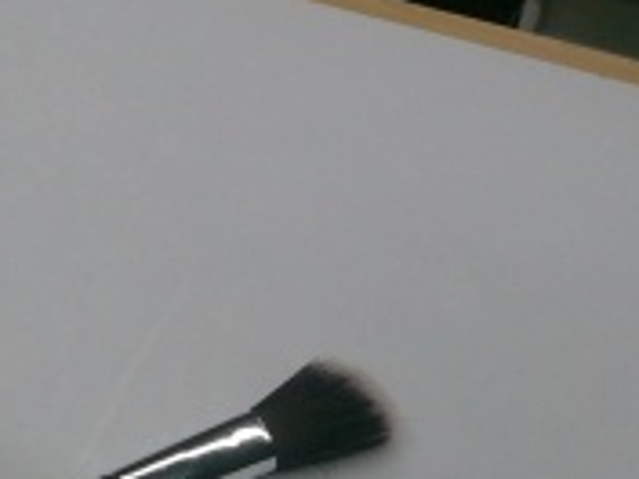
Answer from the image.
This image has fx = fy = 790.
- is the camera less than 70 cm away from the spot at 38,67
= Yes
- How far off is the spot at 150,1 from whoever took this picture, in centimeters? Digits only.
= 43.7
- Which is nearer in depth, the spot at 197,419 or the spot at 448,208?
= spot at 197,419
